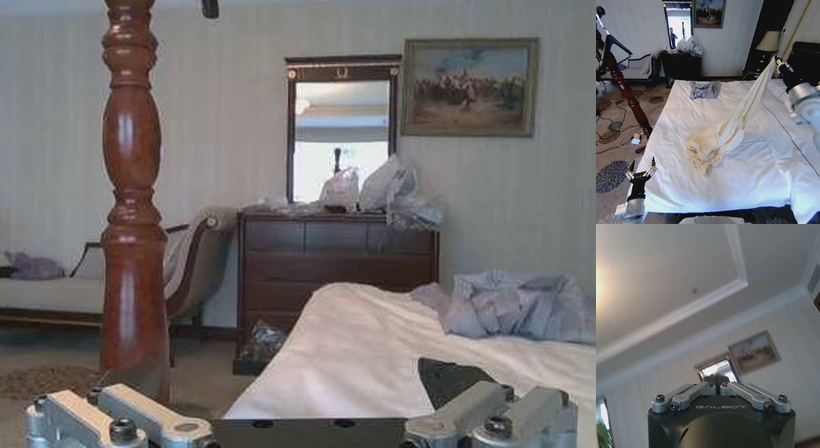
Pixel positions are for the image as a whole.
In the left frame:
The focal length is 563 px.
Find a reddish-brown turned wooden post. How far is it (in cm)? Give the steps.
Location: (132, 147)
Edges: (103, 146), (160, 146)
Span in the image = 160 − 103 = 57 px
Real span ≈ 7.6 cm
Depth = focal length × real span / span in the image = 563 × 7.6 / 57 = 75.1 cm
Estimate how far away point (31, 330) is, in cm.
396.8
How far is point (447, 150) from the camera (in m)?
3.589
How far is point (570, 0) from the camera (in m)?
3.427
